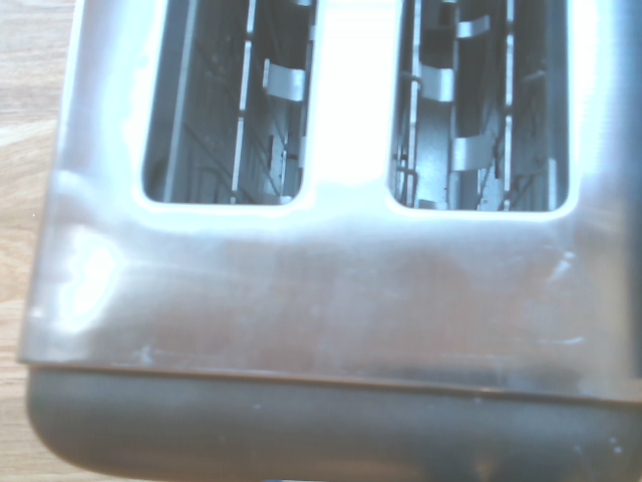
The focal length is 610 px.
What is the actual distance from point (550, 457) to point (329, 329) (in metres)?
0.047

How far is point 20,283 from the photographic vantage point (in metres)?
0.322

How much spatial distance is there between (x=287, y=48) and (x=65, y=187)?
118 mm

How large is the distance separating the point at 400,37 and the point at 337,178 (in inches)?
1.36

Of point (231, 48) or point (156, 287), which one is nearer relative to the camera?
point (156, 287)

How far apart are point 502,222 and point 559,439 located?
4.2cm

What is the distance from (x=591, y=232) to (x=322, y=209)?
0.053 metres

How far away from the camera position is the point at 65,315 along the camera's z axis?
127 mm

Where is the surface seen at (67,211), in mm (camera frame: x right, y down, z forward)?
(-55, -5, 133)

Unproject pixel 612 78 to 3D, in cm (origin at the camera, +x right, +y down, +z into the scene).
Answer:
(6.0, -3.2, 12.7)

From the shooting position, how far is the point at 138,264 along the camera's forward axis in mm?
127

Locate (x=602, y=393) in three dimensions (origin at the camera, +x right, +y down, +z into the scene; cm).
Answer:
(5.2, 2.9, 11.4)

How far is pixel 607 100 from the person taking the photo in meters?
0.126

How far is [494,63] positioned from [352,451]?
0.141m

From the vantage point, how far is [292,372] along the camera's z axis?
0.393 ft

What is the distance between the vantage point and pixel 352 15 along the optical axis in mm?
134

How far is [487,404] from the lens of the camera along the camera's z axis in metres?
0.116

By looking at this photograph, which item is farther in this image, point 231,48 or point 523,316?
point 231,48

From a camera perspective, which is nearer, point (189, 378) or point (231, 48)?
point (189, 378)

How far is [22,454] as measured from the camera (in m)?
0.304

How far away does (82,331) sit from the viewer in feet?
0.413
